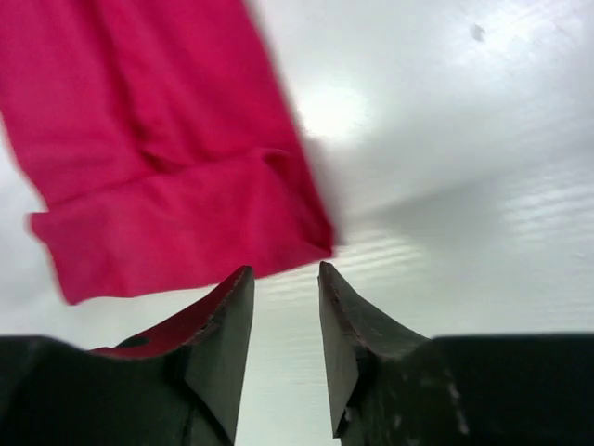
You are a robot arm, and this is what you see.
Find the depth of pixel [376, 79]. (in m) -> 0.179
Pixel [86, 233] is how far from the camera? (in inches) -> 10.4
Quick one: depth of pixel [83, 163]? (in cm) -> 26.0
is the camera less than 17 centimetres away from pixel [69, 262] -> No.
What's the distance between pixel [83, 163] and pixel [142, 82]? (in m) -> 0.081
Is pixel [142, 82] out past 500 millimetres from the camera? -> No.
